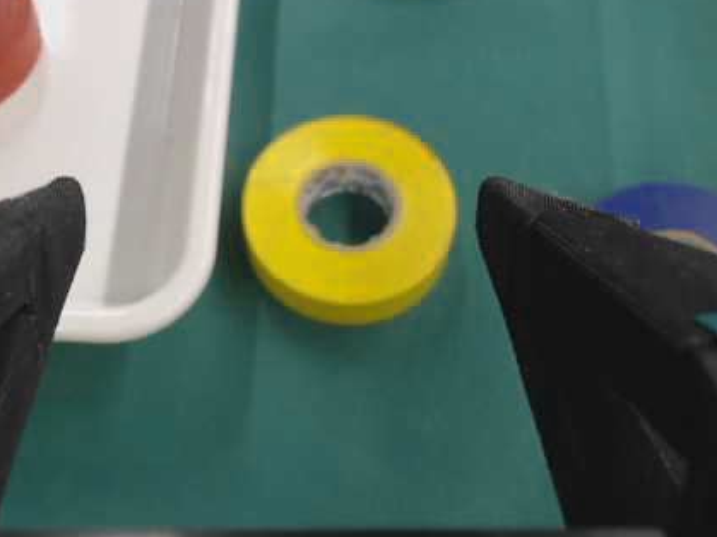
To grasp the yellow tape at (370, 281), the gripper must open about 2.9 in.
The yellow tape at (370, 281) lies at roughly 14.4 in from the camera.
